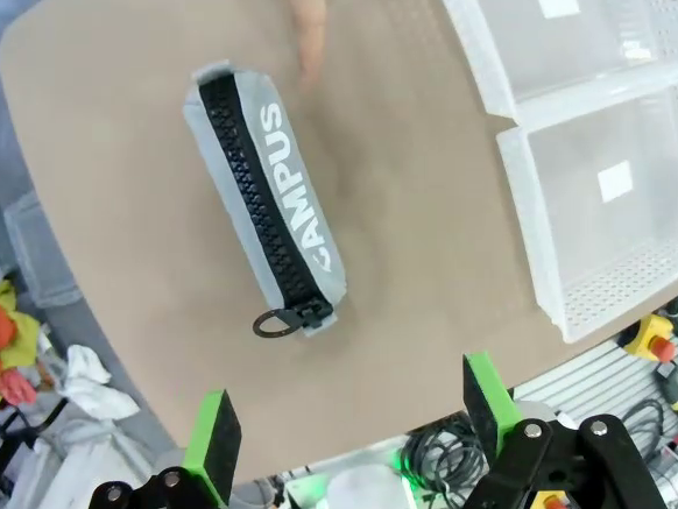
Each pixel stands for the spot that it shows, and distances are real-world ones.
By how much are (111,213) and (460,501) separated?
69.4cm

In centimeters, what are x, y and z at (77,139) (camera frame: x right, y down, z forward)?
(-24.9, -11.1, 33.9)

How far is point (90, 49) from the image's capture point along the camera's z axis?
0.316 meters

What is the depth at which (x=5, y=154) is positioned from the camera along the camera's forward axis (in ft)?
3.605

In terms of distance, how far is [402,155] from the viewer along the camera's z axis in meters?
0.376

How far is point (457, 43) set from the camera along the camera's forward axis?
349 mm

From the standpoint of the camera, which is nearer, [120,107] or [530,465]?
[530,465]

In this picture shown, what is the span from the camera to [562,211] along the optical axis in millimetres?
403

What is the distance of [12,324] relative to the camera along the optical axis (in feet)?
3.631

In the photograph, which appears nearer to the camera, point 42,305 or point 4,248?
point 4,248

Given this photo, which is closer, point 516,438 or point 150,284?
point 516,438

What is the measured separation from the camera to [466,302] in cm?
42.4

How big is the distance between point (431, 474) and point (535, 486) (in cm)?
61.7

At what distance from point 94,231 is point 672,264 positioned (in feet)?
2.033

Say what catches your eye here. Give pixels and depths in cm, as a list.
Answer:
- pouch [270, 197]: 27.9 cm

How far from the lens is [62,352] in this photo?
1.330m

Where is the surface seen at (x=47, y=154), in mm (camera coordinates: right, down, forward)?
(-287, -100, 339)

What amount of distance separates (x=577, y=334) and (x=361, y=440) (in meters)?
0.270
